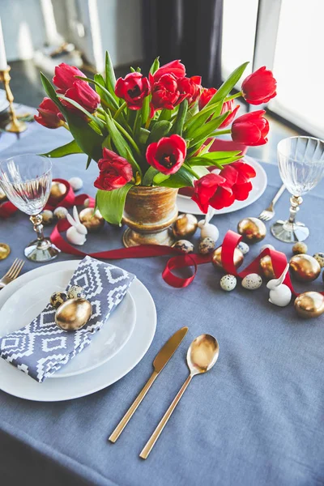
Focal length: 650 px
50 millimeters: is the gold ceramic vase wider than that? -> yes
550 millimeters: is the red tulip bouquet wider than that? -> no
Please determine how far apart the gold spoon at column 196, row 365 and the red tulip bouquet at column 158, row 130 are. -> They're about 337 millimeters apart.
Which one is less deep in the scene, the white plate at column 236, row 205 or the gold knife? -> I'd say the gold knife.
